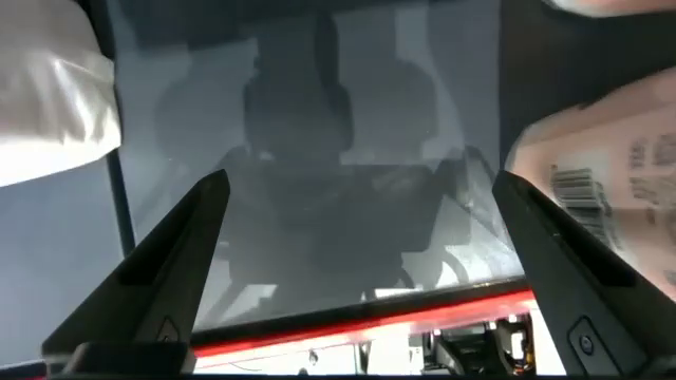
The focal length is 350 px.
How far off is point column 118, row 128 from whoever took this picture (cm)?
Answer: 15.7 cm.
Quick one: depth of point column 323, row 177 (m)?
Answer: 0.162 m.
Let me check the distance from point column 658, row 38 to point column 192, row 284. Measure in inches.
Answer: 8.8 in.
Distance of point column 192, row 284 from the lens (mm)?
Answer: 97 mm.
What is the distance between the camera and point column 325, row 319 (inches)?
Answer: 6.4 in.
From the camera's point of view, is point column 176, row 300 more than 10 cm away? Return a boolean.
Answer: False
